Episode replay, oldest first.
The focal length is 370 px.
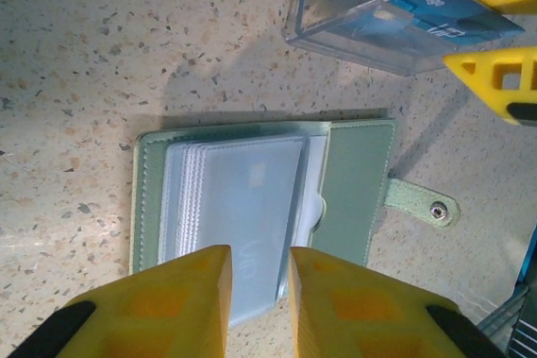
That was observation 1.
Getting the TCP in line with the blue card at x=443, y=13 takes 7.4 centimetres right and 4.8 centimetres up.
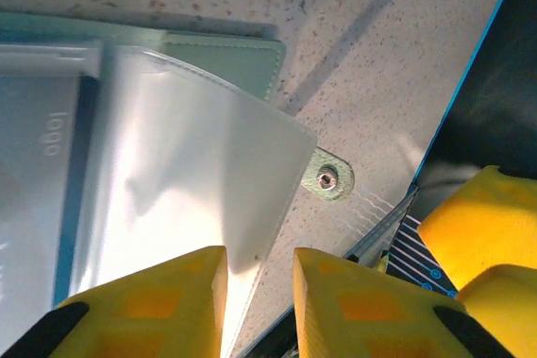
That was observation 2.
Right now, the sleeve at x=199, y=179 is 2.7 centimetres from the gripper tips.
